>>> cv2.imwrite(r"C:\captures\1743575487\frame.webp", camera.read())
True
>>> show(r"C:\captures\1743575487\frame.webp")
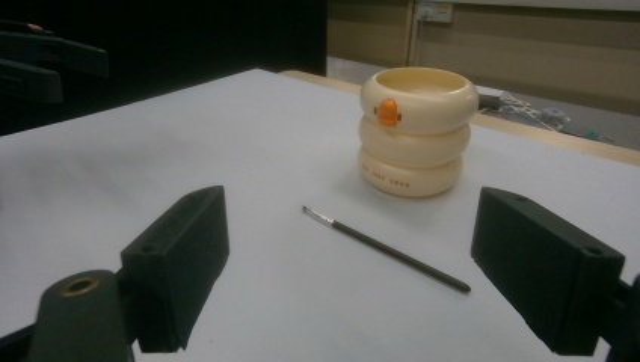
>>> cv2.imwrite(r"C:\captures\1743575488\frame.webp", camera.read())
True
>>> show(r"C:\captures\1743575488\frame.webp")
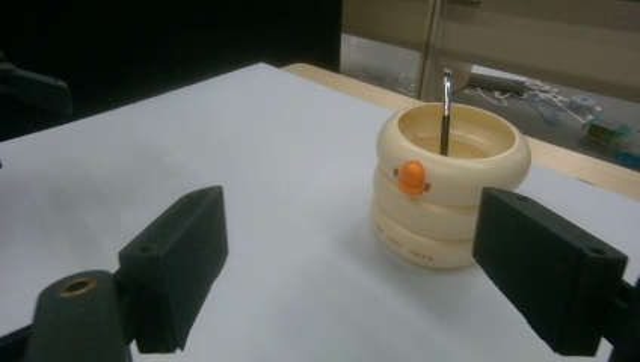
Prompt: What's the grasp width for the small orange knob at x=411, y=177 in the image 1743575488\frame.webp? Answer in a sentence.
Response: The width of the small orange knob at x=411, y=177 in the image 1743575488\frame.webp is 1.6 centimeters.

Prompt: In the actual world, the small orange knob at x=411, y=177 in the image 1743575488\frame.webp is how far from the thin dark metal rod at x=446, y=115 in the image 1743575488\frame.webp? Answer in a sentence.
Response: The 3D distance between the small orange knob at x=411, y=177 in the image 1743575488\frame.webp and the thin dark metal rod at x=446, y=115 in the image 1743575488\frame.webp comes to 7.8 centimeters.

